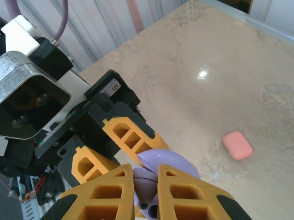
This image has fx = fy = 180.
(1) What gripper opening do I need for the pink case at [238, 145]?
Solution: Approx. 4.6 centimetres
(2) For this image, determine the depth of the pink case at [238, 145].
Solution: Approx. 38.3 centimetres
